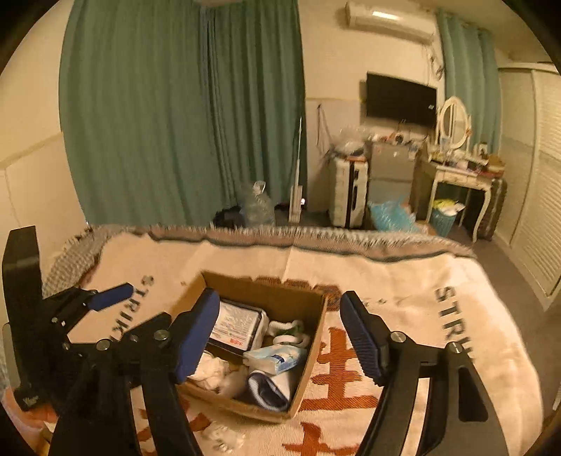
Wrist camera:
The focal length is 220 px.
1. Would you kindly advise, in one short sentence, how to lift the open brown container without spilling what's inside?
Please support it from underneath and keep it level, as its top is open.
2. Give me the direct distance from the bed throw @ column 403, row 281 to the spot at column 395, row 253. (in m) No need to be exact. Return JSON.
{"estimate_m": 0.1}
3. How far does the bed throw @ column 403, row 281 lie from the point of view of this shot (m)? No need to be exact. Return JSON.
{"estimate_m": 0.4}
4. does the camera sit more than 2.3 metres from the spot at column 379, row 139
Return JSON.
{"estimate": false}
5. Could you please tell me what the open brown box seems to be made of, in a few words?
It seems to be cardboard.
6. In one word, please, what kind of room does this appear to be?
Bedroom
